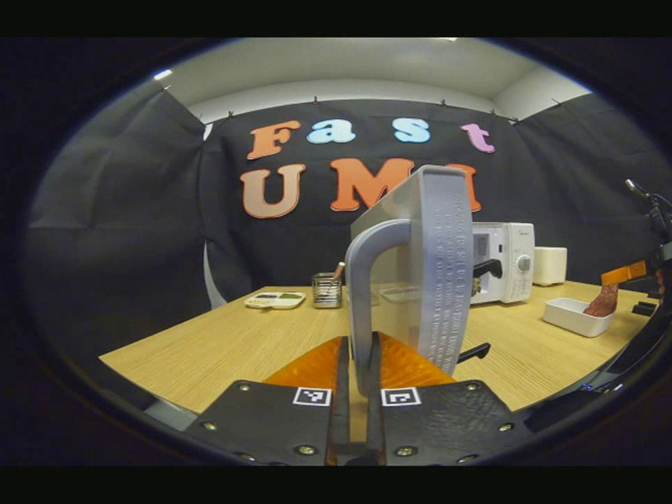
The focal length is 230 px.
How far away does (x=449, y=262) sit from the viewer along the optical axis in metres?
0.11

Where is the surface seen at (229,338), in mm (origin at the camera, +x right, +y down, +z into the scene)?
(-211, 189, 373)

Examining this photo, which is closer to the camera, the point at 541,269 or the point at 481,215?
the point at 541,269

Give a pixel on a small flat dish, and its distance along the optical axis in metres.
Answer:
(275,299), 0.635 metres

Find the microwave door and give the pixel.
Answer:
[482, 248]

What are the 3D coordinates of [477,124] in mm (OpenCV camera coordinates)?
(752, -806, 852)

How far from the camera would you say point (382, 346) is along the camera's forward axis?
11.9 cm

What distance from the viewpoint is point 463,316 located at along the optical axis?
10.7 centimetres

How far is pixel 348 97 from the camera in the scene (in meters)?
1.02

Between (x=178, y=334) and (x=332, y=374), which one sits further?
(x=178, y=334)

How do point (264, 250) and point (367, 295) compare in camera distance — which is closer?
point (367, 295)

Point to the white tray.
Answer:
(575, 316)

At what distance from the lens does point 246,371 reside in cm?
25.7

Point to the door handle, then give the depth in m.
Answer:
(362, 293), 0.119 m

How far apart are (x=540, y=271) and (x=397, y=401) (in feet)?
2.42

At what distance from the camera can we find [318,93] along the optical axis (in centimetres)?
103.3

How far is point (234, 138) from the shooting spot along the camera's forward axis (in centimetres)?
99.6

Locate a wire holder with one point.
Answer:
(327, 290)

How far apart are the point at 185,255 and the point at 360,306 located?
107.2cm

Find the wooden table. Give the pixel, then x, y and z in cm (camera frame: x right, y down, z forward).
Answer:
(233, 343), at (-19.3, 18.8, 35.0)

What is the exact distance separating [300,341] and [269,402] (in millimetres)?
327

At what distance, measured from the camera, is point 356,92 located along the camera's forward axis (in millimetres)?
1004

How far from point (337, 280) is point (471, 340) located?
0.39m
